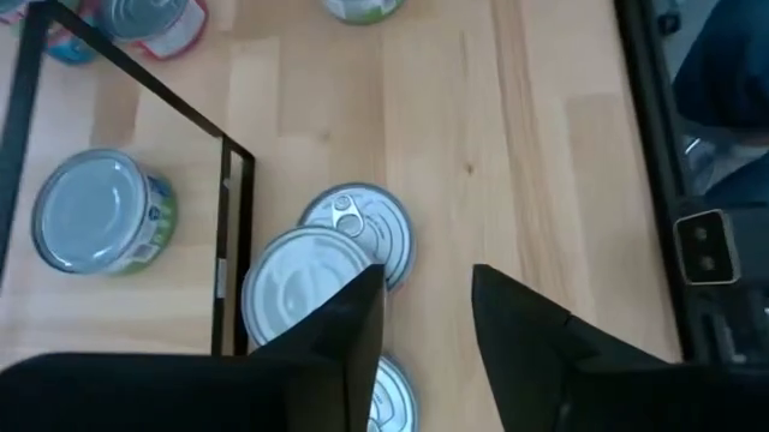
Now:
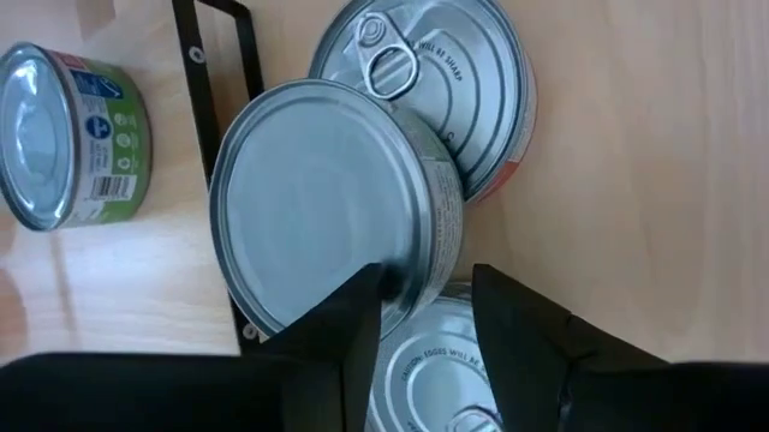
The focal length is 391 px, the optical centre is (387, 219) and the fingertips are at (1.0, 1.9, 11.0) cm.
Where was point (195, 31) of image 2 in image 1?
[229, 169]
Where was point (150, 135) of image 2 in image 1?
[175, 222]
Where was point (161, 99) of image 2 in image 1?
[192, 202]
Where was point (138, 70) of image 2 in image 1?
[175, 180]
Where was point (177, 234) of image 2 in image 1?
[177, 291]
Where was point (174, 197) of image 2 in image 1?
[183, 266]
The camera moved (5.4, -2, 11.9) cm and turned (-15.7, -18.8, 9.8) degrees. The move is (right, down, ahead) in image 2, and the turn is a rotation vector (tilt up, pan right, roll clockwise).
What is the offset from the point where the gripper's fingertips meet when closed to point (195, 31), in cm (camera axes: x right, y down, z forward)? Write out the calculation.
Same point in image 1: (229, 169)
Lens distortion: small
With the camera's turn undone = (229, 169) rotated by (15.7, 18.8, -9.8) degrees = (345, 79)
Disparity in x = 345 - 195 = 150 px
Pixels from centre = 345 - 387 = -42 px
Depth = (focal length * move right - pixels from centre * move ahead) / disparity = (391 * 5.4 - (-42) * 11.9) / 150 = (2111.4 - (-499.8)) / 150 = 2611.2 / 150 = 17.4 cm
Right of the camera: about -8.7 cm
Down from the camera: about -8.5 cm
Offset = (right, down, depth) - fingertips = (-8.7, -8.5, 17.4) - (1.0, 1.9, 11.0) = (-9.7, -10.4, 6.4) cm
Between the fingers? no
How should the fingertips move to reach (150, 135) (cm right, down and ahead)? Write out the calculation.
Same point in image 1: (175, 222)
Lens distortion: small
With the camera's turn undone = (175, 222) rotated by (15.7, 18.8, -9.8) degrees = (312, 141)
Disparity in x = 312 - 150 = 162 px
Pixels from centre = 312 - 387 = -75 px
Depth = (focal length * move right - pixels from centre * move ahead) / disparity = (391 * 5.4 - (-75) * 11.9) / 162 = (2111.4 - (-892.5)) / 162 = 3003.9 / 162 = 18.5 cm
Right of the camera: about -11.3 cm
Down from the camera: about -4.1 cm
Offset = (right, down, depth) - fingertips = (-11.3, -4.1, 18.5) - (1.0, 1.9, 11.0) = (-12.3, -6.0, 7.5) cm
Between the fingers? no
